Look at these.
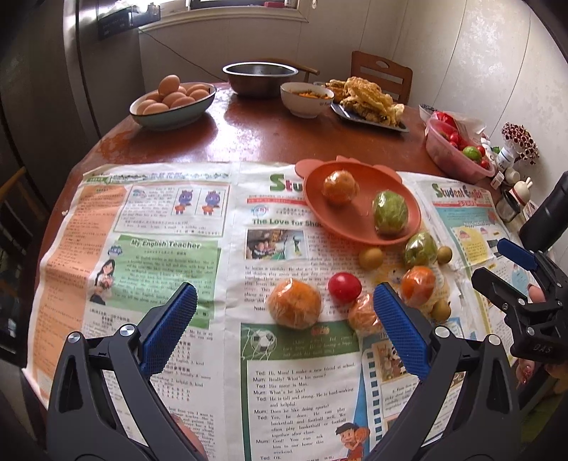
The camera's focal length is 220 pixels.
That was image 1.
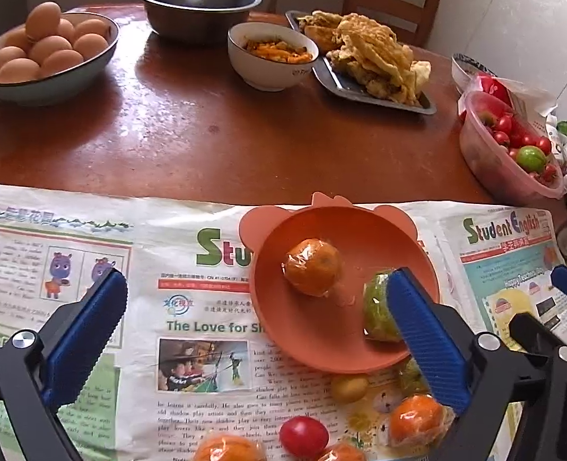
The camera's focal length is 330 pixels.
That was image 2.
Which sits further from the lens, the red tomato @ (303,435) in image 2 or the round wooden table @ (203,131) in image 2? the round wooden table
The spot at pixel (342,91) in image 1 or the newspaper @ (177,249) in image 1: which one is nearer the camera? the newspaper @ (177,249) in image 1
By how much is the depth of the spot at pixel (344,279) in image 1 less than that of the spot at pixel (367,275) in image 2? 3.4 inches
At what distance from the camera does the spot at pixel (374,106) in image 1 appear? approximately 16.8 inches
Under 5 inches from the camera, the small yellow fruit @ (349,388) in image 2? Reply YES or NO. NO
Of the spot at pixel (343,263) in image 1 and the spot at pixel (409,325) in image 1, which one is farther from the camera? the spot at pixel (343,263) in image 1
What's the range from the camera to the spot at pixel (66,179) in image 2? approximately 9.4 inches
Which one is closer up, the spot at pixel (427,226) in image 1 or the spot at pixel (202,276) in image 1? the spot at pixel (202,276) in image 1
